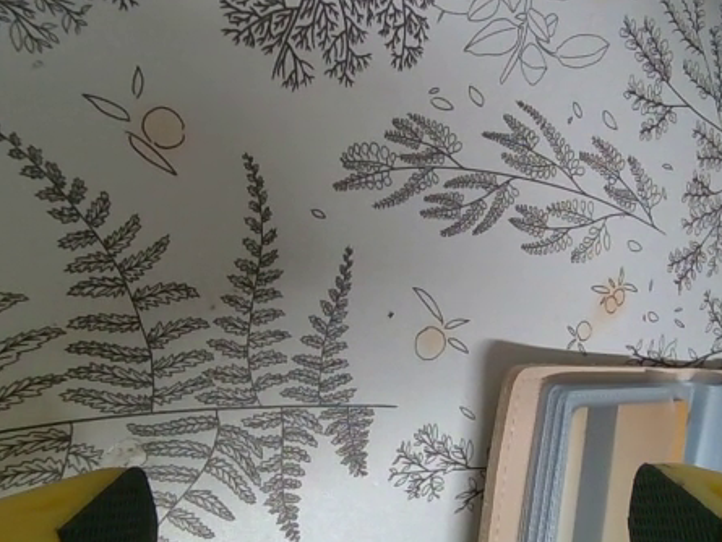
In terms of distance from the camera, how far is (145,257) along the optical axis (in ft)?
0.37

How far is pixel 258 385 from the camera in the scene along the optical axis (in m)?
0.12

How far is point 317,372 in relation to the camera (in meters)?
0.13

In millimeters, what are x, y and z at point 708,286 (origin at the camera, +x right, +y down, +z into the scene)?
(113, 5, 201)

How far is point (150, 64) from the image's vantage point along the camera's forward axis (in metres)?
0.11

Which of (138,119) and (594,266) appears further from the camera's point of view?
(594,266)

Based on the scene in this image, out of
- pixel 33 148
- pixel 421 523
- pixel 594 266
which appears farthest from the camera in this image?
pixel 594 266

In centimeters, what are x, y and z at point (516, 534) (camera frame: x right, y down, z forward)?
(3.8, 6.4, 15.2)

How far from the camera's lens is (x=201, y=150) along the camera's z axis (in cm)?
11.5

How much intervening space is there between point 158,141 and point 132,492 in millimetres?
58

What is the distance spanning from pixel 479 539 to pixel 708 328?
0.11 m

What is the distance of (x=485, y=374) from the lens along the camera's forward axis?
0.506ft

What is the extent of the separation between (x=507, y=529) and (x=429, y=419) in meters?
0.03

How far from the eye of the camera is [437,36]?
0.14 m

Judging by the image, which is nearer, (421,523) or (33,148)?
(33,148)

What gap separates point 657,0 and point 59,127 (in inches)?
6.40

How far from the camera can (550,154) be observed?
160mm

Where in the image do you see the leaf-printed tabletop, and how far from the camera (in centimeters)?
(179, 117), 11.3 centimeters

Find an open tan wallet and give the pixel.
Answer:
(617,507)
